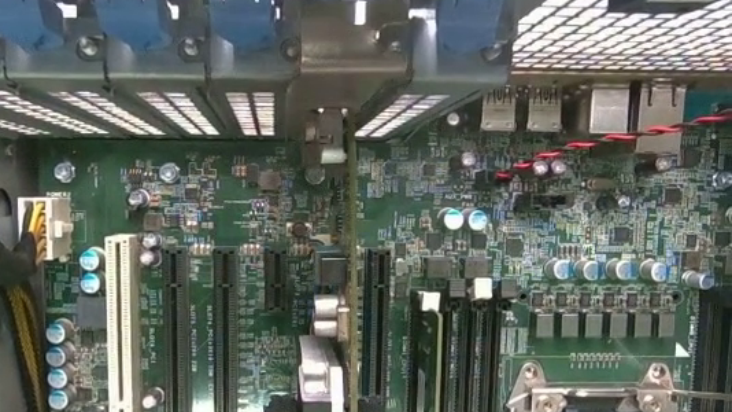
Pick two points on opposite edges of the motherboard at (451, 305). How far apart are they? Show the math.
True size ≈ 27.7 cm
Opposite edges: (45, 279), (697, 322)
Apparent size = √((697 − 45)² + (322 − 279)²) = 653 px
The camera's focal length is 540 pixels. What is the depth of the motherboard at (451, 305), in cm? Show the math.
Depth = focal length × true size / apparent size = 540 × 27.7 / 653 = 22.9 cm
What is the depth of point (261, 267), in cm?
22.2
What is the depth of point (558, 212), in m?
0.224
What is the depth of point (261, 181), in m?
0.219
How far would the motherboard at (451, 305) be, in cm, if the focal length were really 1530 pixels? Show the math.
Depth = focal length × true size / apparent size = 1530 × 27.7 / 653 = 64.9 cm
